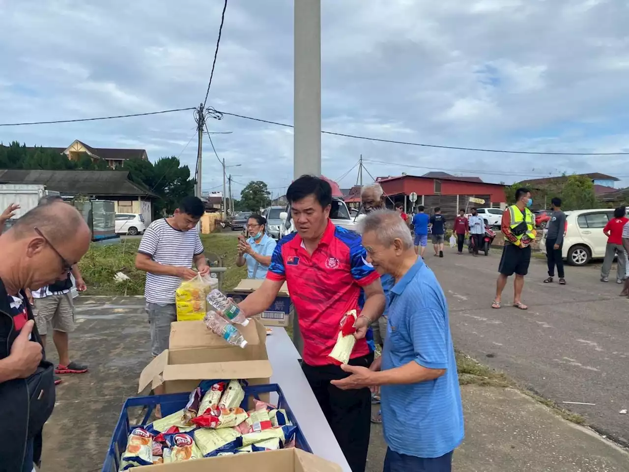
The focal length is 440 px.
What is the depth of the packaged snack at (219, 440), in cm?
172.1
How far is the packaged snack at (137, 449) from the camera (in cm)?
165.0
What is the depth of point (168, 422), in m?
1.881
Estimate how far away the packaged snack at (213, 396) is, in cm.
192.1
